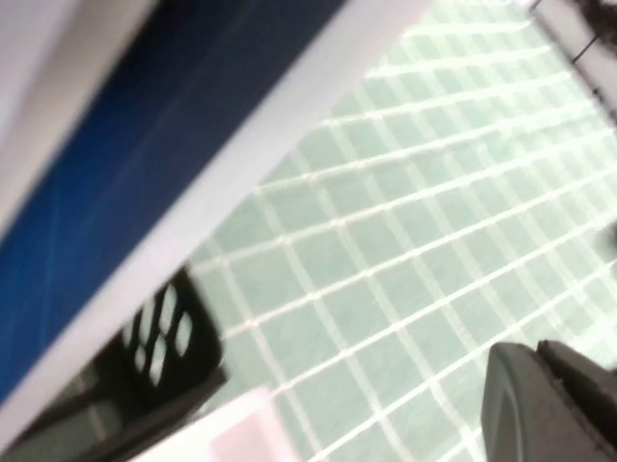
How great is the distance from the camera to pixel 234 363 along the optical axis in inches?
12.20

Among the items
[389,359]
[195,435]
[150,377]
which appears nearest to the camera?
[195,435]

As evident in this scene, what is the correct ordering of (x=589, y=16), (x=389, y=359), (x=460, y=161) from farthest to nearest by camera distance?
(x=589, y=16), (x=460, y=161), (x=389, y=359)

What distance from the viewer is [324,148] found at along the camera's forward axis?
431mm

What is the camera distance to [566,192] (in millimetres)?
563

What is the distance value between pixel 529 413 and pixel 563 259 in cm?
45.2

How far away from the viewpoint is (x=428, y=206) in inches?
17.78

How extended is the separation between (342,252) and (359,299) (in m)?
0.034

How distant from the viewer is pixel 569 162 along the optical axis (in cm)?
59.7

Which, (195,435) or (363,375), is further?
(363,375)

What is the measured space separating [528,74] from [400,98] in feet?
0.752

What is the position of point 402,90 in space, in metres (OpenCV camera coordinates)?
(0.081, -0.129, 0.519)

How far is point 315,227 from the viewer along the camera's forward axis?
38.6 centimetres

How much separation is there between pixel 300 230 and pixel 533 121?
0.346 meters

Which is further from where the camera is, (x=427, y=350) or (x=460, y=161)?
(x=460, y=161)

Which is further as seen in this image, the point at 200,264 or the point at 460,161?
the point at 460,161

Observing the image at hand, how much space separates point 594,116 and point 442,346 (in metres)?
0.440

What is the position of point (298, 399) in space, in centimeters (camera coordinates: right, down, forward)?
(-0.6, 8.8, 31.5)

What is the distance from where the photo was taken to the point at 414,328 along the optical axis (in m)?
0.380

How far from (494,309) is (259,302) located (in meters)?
0.186

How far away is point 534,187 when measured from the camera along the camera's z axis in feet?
1.770

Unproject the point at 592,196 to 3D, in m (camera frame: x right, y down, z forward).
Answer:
(0.278, -0.040, 0.583)

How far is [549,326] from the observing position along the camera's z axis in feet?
1.461
